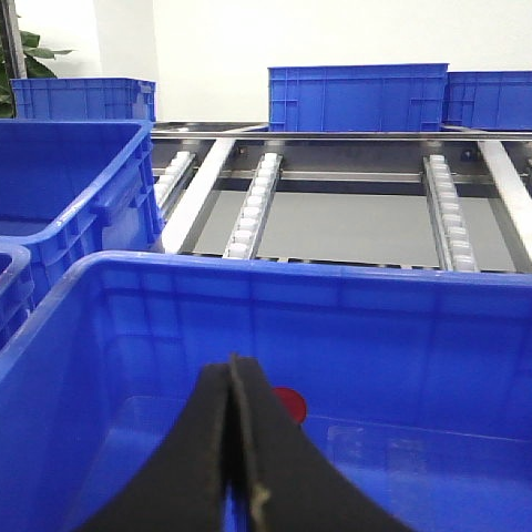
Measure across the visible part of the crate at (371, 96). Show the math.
Physical span: about 37.6 cm
Edges: (269, 98), (442, 98)
Span in pixels = 442 - 269 = 173 px
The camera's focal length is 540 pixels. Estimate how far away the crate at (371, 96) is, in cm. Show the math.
Depth = focal length * physical span / span in pixels = 540 * 37.6 / 173 = 117.4 cm
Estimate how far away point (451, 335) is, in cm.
40.2
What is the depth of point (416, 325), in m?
0.40
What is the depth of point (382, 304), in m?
0.40
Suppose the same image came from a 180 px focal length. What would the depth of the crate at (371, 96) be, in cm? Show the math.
Depth = focal length * physical span / span in pixels = 180 * 37.6 / 173 = 39.1 cm
